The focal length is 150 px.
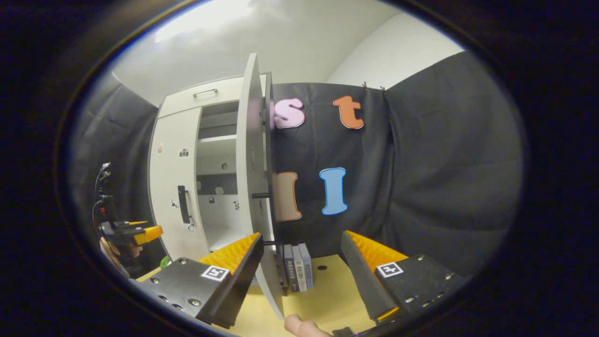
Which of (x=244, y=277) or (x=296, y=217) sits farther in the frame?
(x=296, y=217)

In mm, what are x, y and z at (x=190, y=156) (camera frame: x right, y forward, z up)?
(-384, 416, 64)

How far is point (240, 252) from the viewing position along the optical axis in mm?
103

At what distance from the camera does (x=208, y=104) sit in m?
0.432

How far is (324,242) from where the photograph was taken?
0.819 meters

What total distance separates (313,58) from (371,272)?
7.404 ft

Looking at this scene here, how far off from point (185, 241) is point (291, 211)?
0.569 m

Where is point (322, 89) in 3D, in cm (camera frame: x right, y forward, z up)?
(15.4, 88.4, 65.3)

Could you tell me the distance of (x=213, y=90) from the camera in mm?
431

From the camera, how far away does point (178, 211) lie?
0.370 meters

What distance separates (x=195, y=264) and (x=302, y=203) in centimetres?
75.6

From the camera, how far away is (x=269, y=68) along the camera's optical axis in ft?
5.201

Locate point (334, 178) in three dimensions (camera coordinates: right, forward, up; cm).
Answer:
(19.3, 82.5, -4.0)

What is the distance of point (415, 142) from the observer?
661 mm

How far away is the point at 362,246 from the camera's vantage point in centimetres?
11.1

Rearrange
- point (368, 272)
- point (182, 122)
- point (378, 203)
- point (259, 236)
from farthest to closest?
point (378, 203) → point (182, 122) → point (259, 236) → point (368, 272)

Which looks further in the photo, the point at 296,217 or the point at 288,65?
the point at 288,65

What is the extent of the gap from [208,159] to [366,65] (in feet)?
5.539

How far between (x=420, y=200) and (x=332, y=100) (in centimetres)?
87.7

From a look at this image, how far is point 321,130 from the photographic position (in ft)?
2.751

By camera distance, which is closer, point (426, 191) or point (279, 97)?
point (426, 191)

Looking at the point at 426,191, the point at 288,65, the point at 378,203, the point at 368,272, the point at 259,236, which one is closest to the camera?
the point at 368,272

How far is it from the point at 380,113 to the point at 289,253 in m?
1.076
